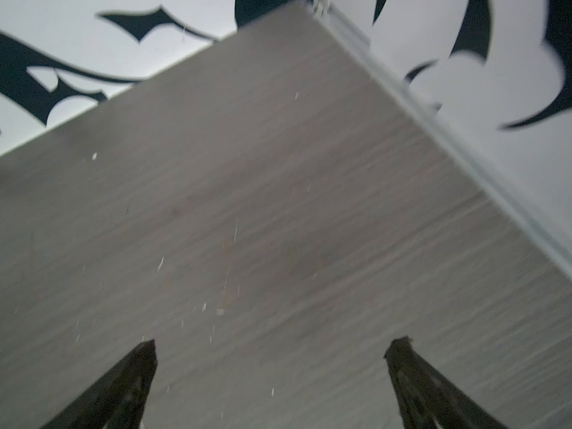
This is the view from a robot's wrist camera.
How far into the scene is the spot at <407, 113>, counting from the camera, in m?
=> 0.297 m from the camera.
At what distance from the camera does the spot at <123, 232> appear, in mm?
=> Somewhere near 291 mm.
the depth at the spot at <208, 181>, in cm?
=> It's 30.2 cm away.
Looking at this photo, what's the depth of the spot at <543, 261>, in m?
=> That's 0.216 m.
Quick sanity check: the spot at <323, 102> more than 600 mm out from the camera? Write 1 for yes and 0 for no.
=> 0
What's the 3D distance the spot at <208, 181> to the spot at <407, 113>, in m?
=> About 0.256 m, straight-line.
